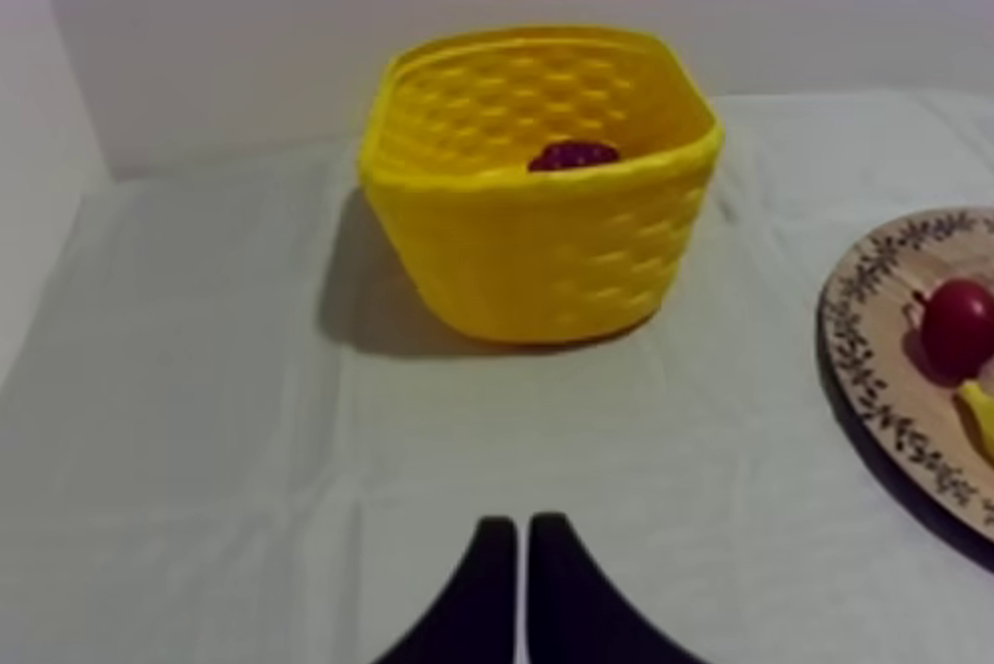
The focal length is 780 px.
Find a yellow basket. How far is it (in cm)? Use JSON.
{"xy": [540, 251], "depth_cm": 37.5}
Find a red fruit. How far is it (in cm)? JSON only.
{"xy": [960, 317], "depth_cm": 36.2}
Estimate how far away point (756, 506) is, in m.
0.341
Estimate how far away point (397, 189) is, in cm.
36.1
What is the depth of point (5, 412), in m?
0.439
